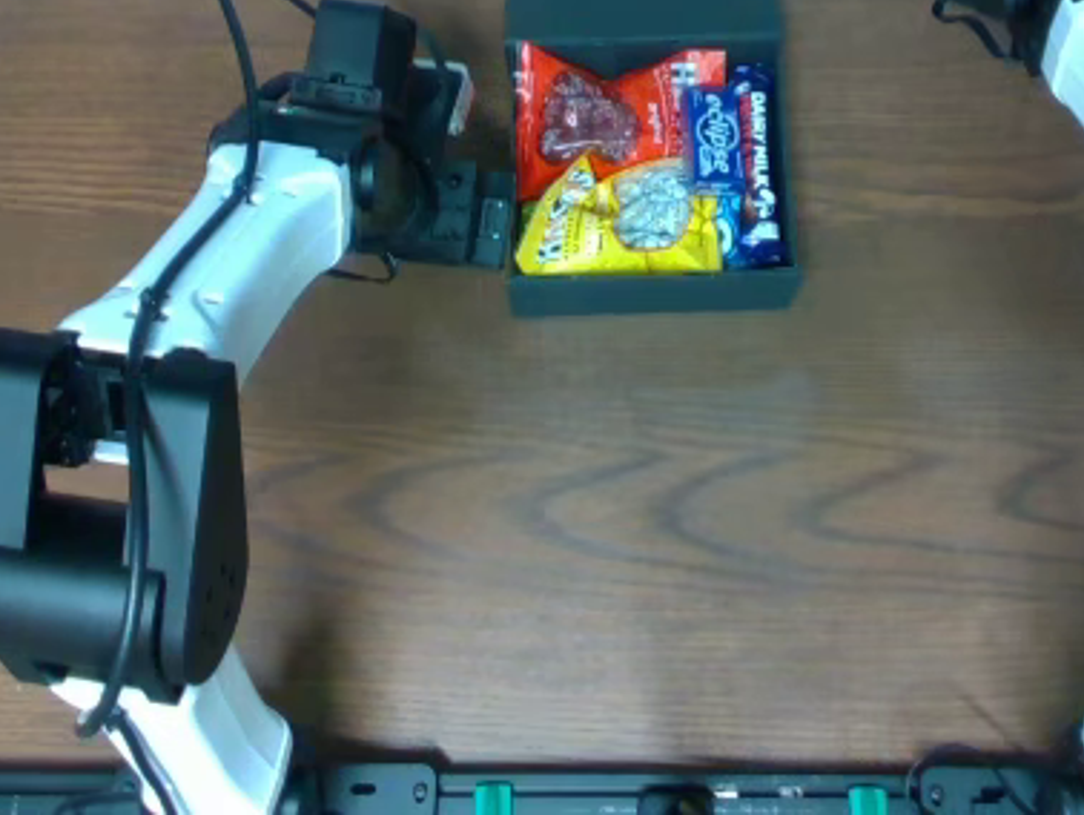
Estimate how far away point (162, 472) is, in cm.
46.3
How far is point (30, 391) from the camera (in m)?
0.463
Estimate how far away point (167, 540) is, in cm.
46.5
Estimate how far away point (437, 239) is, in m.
0.823
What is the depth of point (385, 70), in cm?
73.2
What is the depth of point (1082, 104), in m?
0.589
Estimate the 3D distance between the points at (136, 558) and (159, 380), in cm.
6.4
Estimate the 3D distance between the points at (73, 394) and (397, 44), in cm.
31.0
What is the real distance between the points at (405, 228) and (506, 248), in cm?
7.3
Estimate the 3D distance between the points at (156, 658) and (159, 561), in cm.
3.7
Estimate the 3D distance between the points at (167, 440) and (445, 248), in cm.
37.1
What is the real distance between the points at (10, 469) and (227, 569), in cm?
8.8
